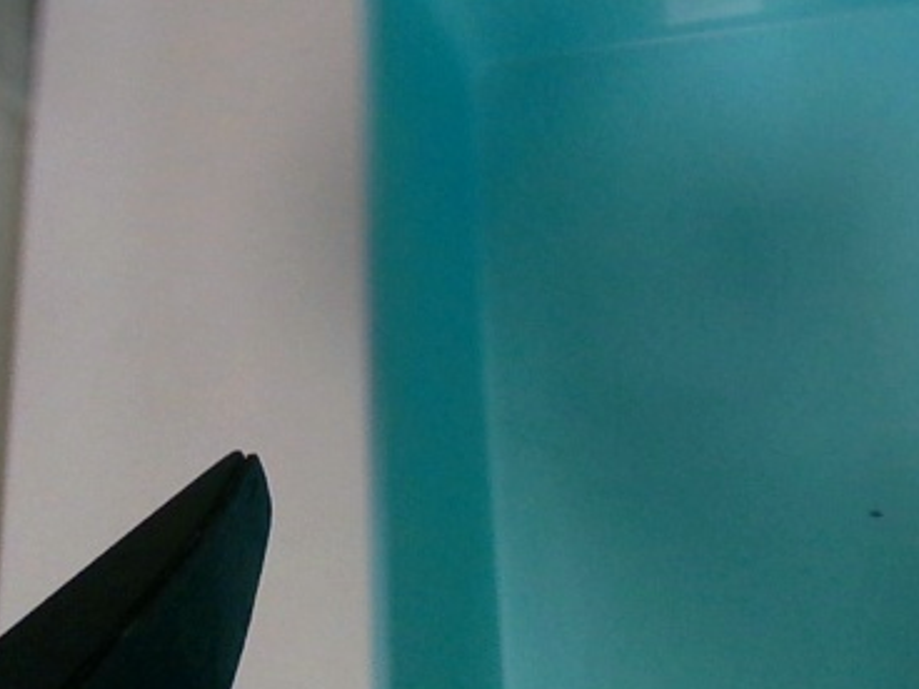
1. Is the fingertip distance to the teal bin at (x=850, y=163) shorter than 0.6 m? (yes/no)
yes
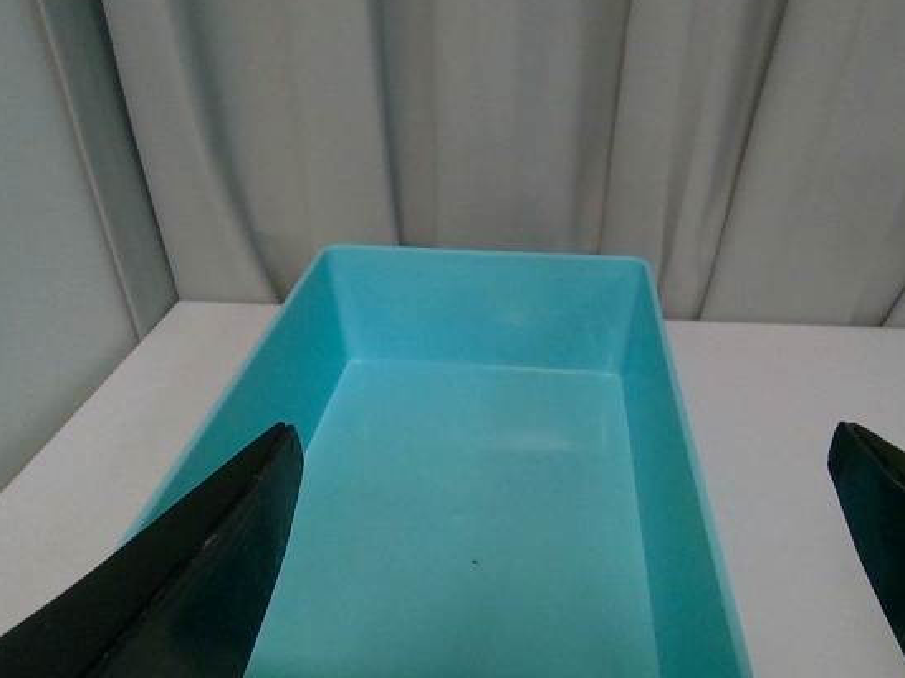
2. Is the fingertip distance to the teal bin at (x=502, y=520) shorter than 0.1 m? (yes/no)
no
